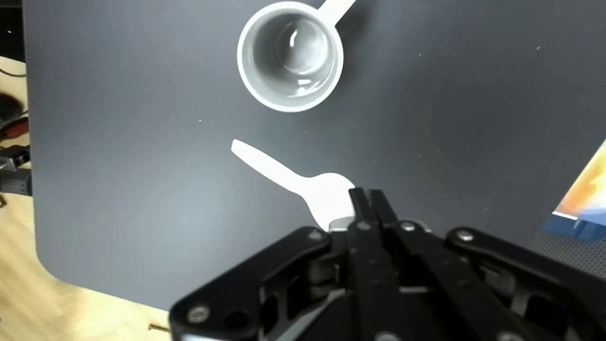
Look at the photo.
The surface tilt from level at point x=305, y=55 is 2°.
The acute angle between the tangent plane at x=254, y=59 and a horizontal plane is 86°.
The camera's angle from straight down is 25°.
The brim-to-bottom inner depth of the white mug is 125 millimetres.
